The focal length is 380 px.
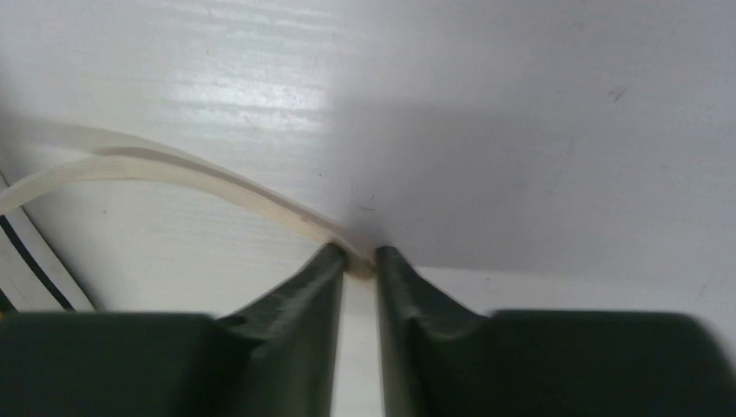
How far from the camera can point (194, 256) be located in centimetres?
15.8

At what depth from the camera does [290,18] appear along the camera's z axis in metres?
0.10

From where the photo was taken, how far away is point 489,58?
0.11 meters

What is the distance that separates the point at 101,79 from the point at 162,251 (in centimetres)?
7.1

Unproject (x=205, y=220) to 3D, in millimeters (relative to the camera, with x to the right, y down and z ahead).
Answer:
(-63, 5, 146)

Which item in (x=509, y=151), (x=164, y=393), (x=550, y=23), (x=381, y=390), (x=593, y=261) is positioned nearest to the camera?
(x=164, y=393)

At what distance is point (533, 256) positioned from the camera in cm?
14.5

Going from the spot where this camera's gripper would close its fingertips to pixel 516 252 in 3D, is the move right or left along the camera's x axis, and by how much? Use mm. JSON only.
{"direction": "right", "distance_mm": 61}

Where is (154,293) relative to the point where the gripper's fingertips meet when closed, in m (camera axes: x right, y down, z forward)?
(-0.095, 0.022, 0.023)

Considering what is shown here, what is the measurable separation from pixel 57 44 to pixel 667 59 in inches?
7.06

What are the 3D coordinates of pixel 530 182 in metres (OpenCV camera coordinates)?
(0.057, -0.008, 0.127)

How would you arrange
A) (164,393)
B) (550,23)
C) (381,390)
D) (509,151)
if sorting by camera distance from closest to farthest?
(164,393), (550,23), (509,151), (381,390)

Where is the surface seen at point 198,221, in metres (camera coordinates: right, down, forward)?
(-0.066, 0.006, 0.147)

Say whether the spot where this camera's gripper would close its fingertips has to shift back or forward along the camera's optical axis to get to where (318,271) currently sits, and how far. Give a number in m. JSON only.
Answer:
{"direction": "back", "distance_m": 0.038}

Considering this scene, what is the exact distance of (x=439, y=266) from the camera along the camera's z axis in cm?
15.1

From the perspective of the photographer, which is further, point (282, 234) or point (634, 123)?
point (282, 234)

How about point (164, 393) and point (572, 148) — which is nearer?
point (164, 393)

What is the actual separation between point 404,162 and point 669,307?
0.13m

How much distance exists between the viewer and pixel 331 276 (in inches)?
4.24

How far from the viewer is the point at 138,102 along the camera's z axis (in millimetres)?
122

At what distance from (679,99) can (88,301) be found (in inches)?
9.38

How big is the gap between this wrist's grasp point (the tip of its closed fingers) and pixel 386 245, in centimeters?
1.2

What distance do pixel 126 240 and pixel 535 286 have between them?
171 millimetres

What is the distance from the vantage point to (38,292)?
0.502 ft

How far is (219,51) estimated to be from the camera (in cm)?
11.2

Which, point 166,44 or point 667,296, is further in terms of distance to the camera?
point 667,296

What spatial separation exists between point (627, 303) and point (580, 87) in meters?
0.10
